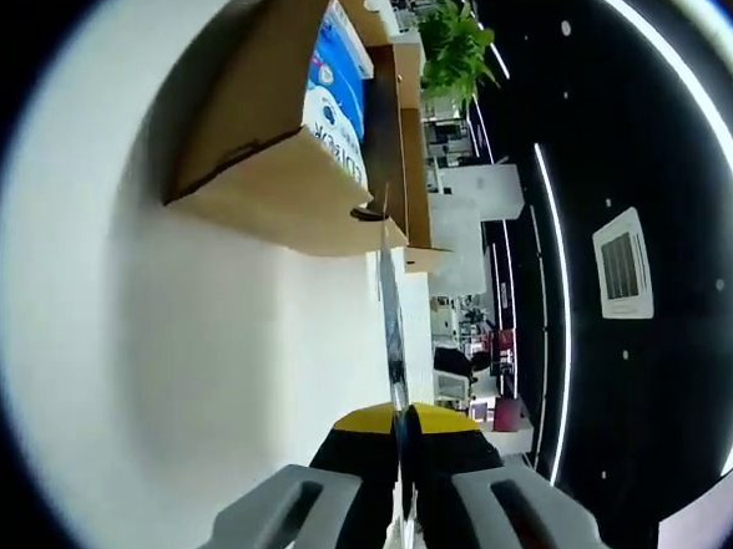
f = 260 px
(1) the depth at the spot at 253,313?
A. 16.5 centimetres B. 27.3 centimetres
Solution: A.
(2) Give me the range from the camera to the spot at 574,267.
A. 266.8 centimetres B. 123.6 centimetres
Solution: A.
(3) i need the depth for the spot at 576,230
A. 254.7 centimetres B. 358.9 centimetres
Solution: A.
(4) The spot at 210,253 closer than 30 centimetres to the lens?
A. Yes B. No
Solution: A.
